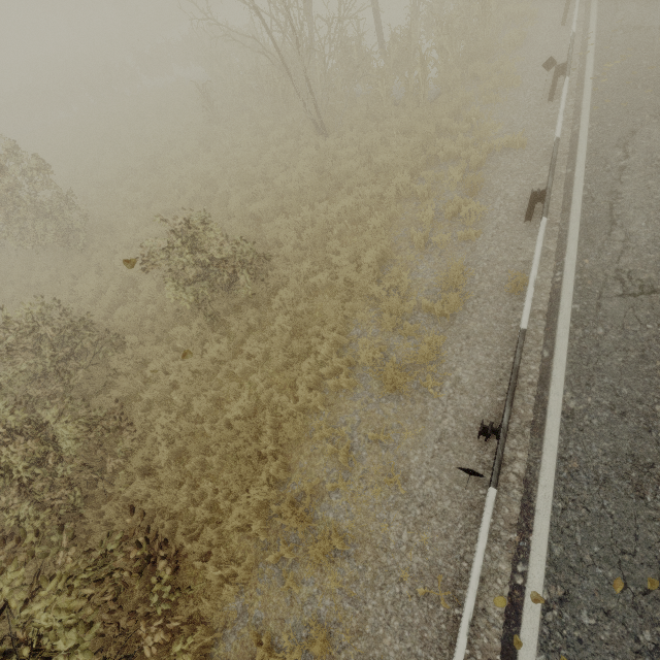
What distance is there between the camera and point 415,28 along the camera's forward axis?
526 inches

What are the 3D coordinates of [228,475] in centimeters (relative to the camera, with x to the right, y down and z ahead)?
(-185, 266, 602)

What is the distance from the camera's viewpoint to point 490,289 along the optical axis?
6.62 m

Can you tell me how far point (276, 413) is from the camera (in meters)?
6.66

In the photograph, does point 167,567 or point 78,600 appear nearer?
point 78,600

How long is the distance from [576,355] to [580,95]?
325 inches

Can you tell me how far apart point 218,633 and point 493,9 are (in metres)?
20.5

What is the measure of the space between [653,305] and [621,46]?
370 inches

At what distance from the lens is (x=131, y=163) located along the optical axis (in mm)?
14945

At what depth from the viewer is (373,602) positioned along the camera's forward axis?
4.47 metres

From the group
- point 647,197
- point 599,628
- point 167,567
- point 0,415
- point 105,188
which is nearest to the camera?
point 599,628

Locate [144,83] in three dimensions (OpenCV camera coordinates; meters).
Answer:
(-14.01, -18.69, 24.97)

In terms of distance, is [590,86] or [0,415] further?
[590,86]

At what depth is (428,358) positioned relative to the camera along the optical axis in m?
5.99

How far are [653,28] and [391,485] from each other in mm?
14618

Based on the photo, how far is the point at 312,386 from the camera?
21.6 feet

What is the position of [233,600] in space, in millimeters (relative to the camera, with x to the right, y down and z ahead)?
(-1452, 4076, 4969)

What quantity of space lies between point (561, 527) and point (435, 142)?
1002cm

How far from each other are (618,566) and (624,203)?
6455 millimetres

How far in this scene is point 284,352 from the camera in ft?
23.9

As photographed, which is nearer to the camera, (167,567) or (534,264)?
(167,567)

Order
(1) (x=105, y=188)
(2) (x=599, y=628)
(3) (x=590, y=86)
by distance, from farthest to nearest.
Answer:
(1) (x=105, y=188) > (3) (x=590, y=86) > (2) (x=599, y=628)

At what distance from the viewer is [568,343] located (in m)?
5.45
